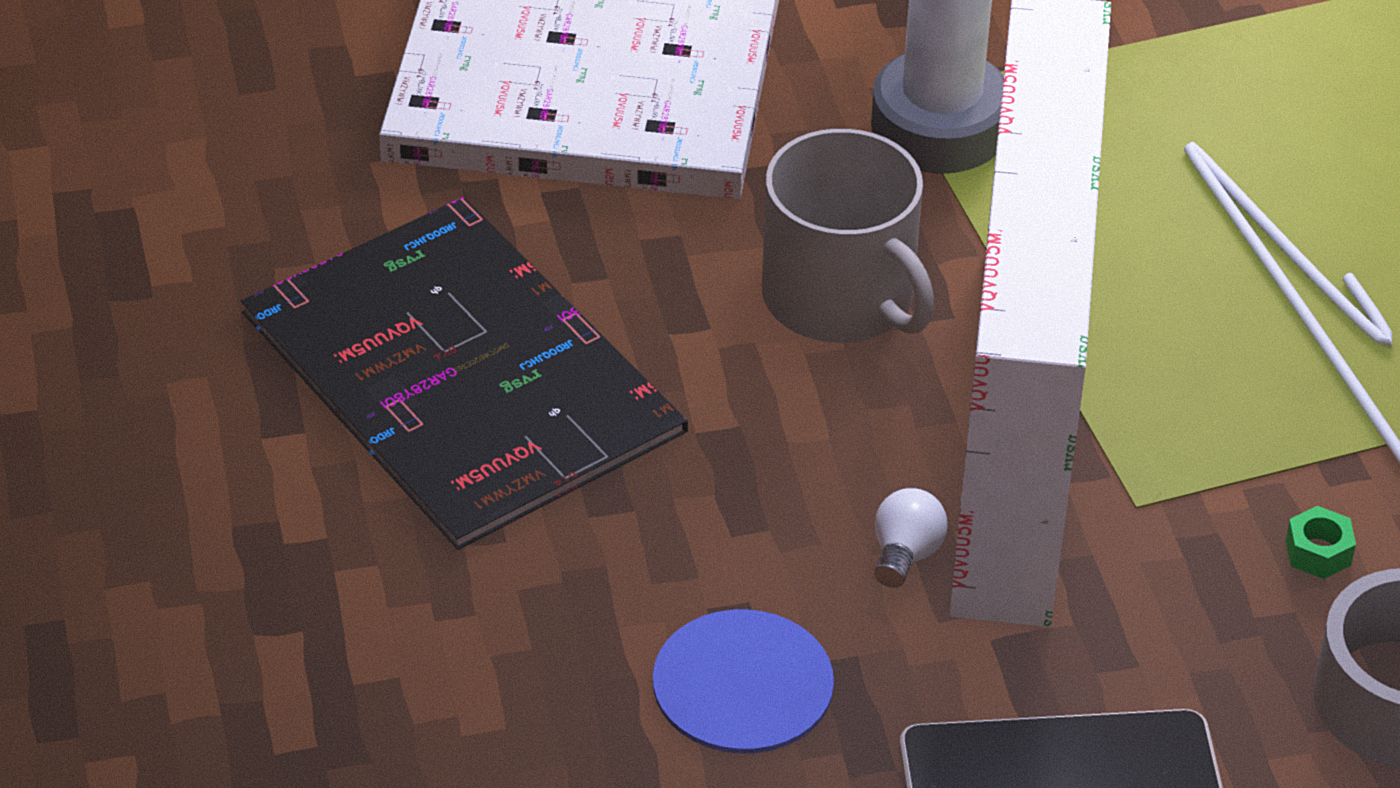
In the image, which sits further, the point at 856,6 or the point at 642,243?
the point at 856,6

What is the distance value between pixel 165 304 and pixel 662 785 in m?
0.438

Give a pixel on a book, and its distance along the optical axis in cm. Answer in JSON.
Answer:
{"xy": [463, 371], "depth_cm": 197.1}

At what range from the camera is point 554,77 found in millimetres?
2124

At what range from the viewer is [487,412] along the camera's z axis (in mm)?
1949

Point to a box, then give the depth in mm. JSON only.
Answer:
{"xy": [1033, 313], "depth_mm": 1747}

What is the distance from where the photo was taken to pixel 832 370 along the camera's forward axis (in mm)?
1990

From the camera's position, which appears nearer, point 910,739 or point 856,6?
point 910,739

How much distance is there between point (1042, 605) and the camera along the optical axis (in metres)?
1.848

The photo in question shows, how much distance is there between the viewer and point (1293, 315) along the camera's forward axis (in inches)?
79.71

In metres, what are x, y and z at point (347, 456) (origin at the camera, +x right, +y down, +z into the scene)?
(-0.190, 0.034, 1.938)

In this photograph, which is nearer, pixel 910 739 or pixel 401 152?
pixel 910 739

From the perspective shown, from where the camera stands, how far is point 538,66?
213.1cm

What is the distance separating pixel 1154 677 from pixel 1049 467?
0.459 feet

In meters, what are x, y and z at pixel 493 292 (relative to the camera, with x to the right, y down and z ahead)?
(-0.115, -0.057, 2.015)

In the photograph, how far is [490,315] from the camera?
200.2cm

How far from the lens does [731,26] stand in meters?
2.160

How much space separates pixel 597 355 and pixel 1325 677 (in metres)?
0.441

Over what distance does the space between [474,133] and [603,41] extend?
0.111 metres
